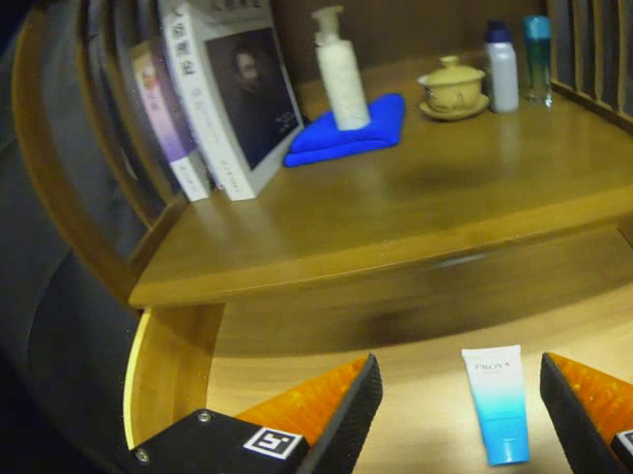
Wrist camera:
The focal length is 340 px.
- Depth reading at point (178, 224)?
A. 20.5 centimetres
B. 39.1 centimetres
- B
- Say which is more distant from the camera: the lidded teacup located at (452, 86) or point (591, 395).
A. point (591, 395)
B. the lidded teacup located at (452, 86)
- B
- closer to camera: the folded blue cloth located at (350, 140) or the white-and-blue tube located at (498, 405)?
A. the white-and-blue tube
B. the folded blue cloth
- A
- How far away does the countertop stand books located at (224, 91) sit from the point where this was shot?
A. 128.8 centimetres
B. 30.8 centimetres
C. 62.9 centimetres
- B
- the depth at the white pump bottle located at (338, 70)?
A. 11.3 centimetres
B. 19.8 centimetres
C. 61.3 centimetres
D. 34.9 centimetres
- D
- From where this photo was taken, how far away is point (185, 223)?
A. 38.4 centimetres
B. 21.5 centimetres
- A
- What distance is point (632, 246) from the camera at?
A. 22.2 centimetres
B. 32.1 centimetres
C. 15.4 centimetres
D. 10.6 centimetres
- A
